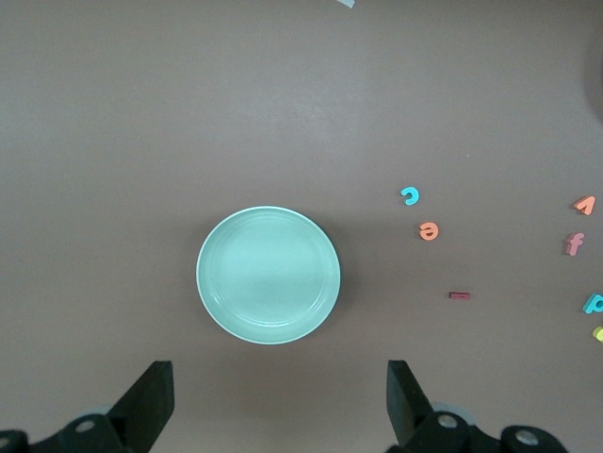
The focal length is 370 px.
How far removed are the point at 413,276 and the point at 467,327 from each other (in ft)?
0.386

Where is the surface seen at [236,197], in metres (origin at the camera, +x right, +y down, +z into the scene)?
(-0.094, -0.046, 0.507)

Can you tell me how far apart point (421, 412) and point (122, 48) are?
537 millimetres

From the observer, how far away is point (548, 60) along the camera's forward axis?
0.469 metres

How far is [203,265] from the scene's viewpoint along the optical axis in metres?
0.504

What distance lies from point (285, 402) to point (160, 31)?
554mm

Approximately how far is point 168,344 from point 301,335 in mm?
205

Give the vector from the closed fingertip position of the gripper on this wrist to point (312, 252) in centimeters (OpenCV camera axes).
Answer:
(2.1, -3.2, 34.9)

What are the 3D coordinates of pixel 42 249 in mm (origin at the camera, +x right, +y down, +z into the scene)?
(-378, 27, 522)

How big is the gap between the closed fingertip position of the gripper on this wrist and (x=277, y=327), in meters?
0.375

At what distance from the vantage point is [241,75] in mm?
476

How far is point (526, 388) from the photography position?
55.7 cm

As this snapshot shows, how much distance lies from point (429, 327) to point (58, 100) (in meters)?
0.606

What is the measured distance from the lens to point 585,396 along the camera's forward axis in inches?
22.01

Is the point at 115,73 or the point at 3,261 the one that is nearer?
the point at 115,73

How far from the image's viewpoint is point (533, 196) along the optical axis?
0.502 metres

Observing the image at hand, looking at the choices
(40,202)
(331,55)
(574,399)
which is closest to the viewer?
(331,55)

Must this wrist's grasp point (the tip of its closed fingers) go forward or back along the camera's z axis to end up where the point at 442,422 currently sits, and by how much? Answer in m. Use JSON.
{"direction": "back", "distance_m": 0.061}

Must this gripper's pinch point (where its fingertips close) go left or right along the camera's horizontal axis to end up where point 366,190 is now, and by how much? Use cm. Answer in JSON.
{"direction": "right", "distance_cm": 9.6}

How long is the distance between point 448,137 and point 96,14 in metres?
0.483

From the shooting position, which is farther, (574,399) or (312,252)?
(574,399)

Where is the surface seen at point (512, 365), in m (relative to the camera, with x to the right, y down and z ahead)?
(0.316, 0.205, 0.550)

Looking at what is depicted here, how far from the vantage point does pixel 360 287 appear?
0.529m

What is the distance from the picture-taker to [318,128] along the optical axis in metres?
0.488

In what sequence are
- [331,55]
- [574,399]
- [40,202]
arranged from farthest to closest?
[574,399], [40,202], [331,55]

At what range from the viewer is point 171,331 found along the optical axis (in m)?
0.545
